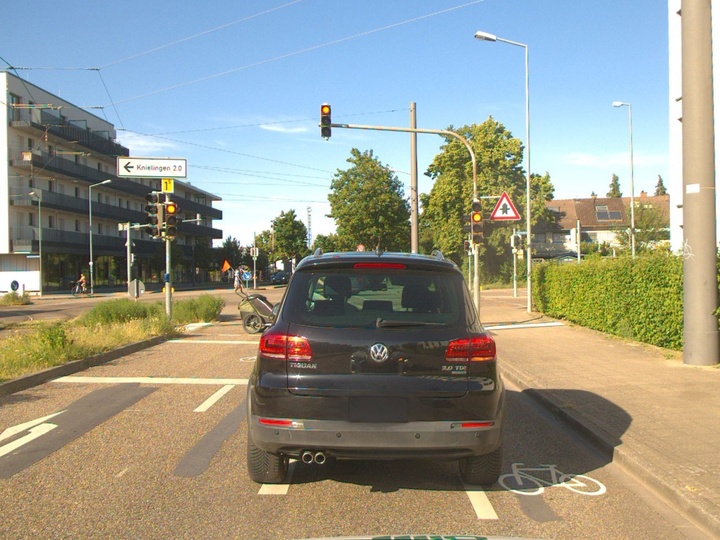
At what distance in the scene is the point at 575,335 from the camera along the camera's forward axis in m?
15.7

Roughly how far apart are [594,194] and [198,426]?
246 ft

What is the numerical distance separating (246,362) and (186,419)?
4.65 meters

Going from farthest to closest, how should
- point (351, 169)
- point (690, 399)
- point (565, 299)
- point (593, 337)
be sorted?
point (351, 169), point (565, 299), point (593, 337), point (690, 399)

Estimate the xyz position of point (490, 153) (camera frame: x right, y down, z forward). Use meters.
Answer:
(8.89, -7.57, 49.17)

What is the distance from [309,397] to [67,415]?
4157 millimetres

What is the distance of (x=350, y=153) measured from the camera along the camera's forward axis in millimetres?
69358

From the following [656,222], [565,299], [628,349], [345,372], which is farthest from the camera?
[656,222]

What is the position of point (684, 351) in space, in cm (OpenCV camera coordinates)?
(521, 124, 1147)

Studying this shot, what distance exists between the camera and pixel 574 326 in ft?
59.4

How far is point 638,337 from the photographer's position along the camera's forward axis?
1420cm

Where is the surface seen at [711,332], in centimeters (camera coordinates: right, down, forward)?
(517, 88, 1048)

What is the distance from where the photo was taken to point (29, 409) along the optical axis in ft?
26.6

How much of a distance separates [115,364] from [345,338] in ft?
27.2

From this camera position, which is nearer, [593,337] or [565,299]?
[593,337]

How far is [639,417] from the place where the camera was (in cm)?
710

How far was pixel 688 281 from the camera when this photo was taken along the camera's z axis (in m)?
10.8

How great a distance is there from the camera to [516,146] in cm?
4895

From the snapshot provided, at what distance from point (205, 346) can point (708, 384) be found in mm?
9694

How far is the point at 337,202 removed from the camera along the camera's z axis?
70267mm

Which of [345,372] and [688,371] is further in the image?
[688,371]

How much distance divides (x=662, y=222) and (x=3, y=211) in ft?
173
